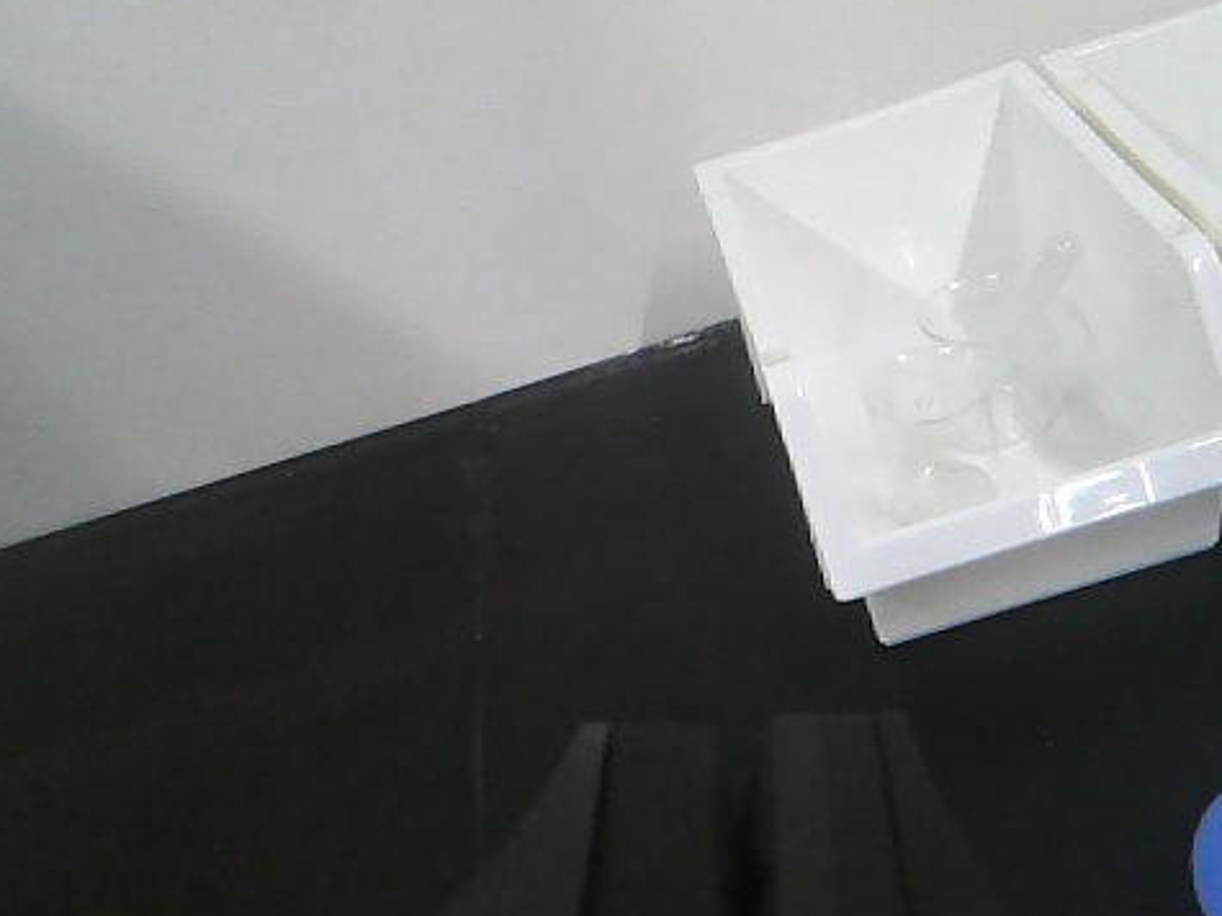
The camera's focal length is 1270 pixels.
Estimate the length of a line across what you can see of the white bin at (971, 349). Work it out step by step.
Physical size ≈ 15.4 cm
Edges: (776, 412), (1219, 271)
Size in pixels = √((1219 - 776)² + (412 - 271)²) = 465 px
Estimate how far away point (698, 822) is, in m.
0.098
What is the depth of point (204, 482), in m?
0.701
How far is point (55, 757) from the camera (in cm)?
56.3
